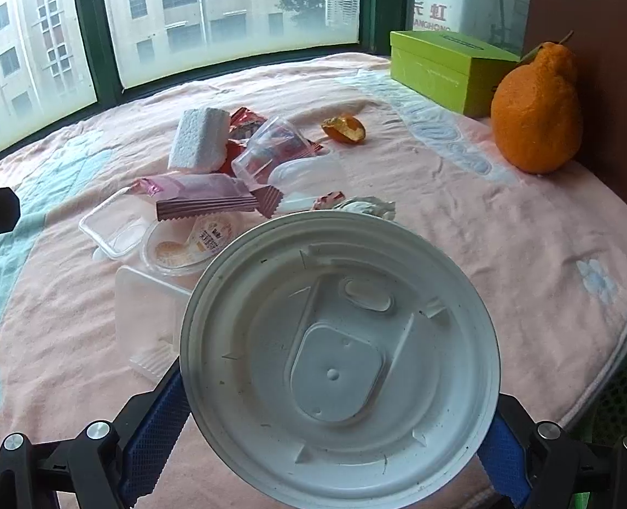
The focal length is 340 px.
Distance between the round white plastic lid at (340, 359) and the large orange fruit at (536, 115) please
Use centimetres. approx 30.7 centimetres
From the camera, how far is the green box at (447, 68)? Use centimetres. About 38.6 centimetres from the camera.
I want to know how far the round white plastic lid at (340, 359) is from the camera. Use centimetres. I'd say 9.7 centimetres.
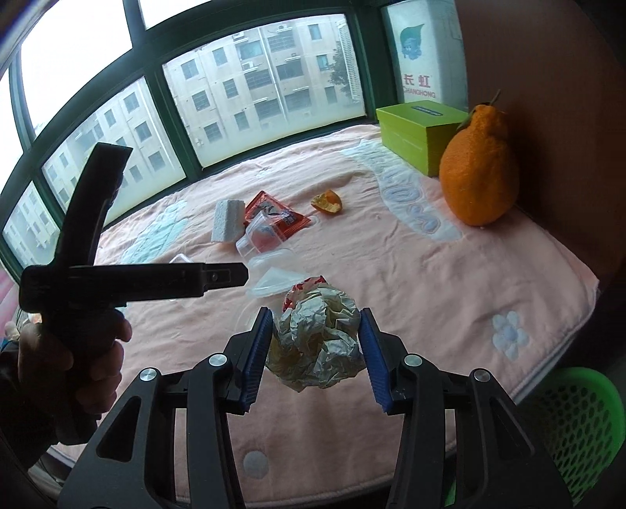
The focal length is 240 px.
Distance between the pink blanket at (450, 282) and the crumpled paper wad at (319, 339) please
Use centimetres. approx 16.7 centimetres
From the camera, how far is point (138, 244)? Use centimetres. About 46.5 centimetres from the camera.
I want to know how far the pink blanket at (450, 282) is from the camera. Use centimetres. I'd say 21.1 centimetres.
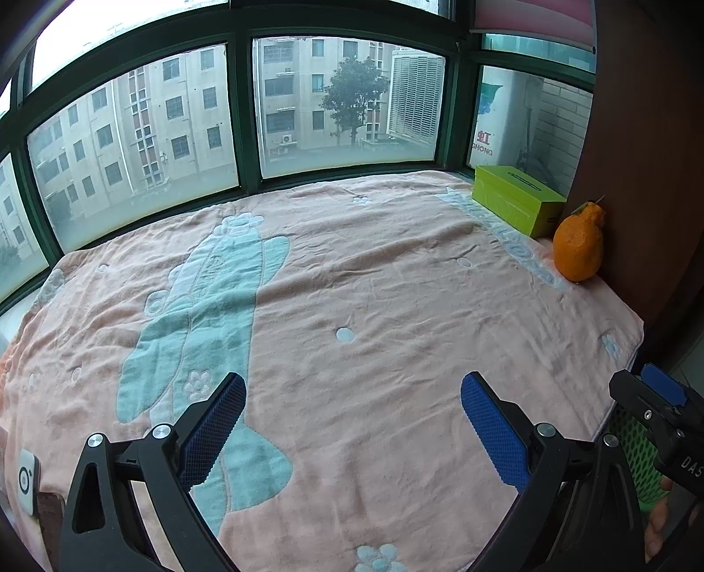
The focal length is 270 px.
Distance between the fruit at (577, 244) and point (271, 404) please
Use centimetres. approx 50.6 centimetres
From the camera, how far is the fruit at (577, 244)? Use centimetres. About 33.2 centimetres from the camera.
I want to know how far the pink blanket at (374, 282) is from the camera. Use centimetres. I'd say 36.3 centimetres.
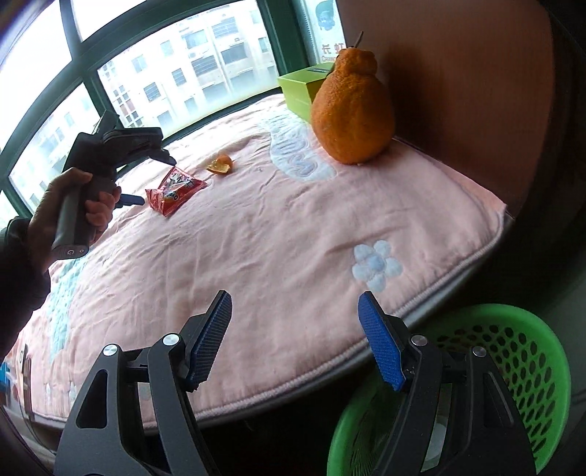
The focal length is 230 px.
Distance between point (187, 215) and the lime-green tissue box at (297, 92) please
Use centimetres. approx 30.0 centimetres
From the camera, how far is the wrapper at (176, 190)? Use centimetres. About 32.7 centimetres from the camera.
I want to know how far the cushion at (275, 238) is from the camera. Use centimetres. I'd say 22.0 centimetres.
